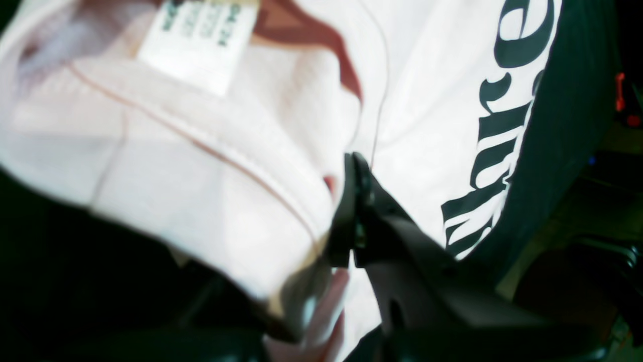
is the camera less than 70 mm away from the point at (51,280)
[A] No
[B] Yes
[A]
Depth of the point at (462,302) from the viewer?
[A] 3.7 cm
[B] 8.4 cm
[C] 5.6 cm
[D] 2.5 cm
[C]
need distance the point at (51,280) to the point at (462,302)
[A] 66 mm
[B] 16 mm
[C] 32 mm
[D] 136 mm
[D]
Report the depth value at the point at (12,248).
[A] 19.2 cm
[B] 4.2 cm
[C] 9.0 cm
[C]
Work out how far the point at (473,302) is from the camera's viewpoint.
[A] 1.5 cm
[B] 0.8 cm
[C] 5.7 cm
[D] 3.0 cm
[C]
